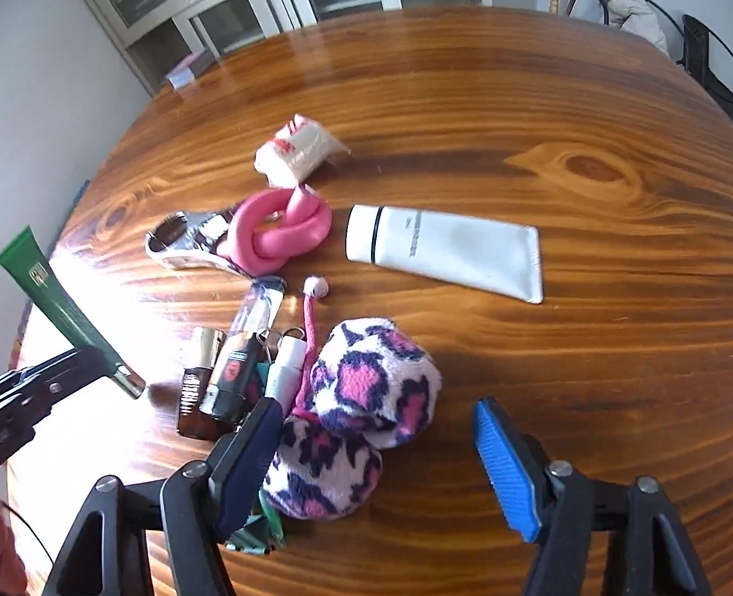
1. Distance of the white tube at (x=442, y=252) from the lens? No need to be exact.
6 inches
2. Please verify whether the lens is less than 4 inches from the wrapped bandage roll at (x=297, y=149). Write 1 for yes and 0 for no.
0
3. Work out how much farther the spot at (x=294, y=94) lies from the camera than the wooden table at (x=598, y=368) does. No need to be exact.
7 inches
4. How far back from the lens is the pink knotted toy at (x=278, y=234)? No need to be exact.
7 inches
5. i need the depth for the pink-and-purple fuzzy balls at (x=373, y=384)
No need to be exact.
4 inches
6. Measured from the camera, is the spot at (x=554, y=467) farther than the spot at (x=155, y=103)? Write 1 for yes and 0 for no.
0
